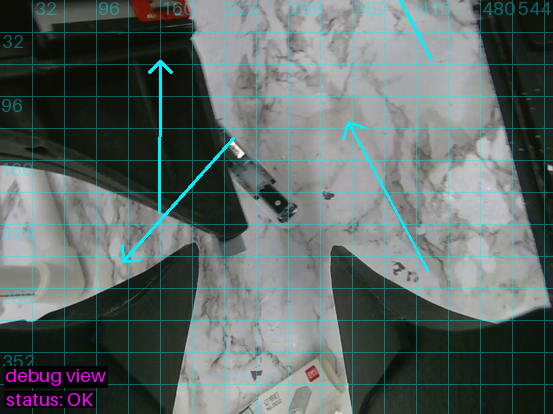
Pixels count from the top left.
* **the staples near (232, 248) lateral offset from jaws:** left 15mm
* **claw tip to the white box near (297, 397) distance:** 136mm
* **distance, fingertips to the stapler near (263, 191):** 134mm
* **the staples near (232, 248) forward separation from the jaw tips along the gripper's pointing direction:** 6mm
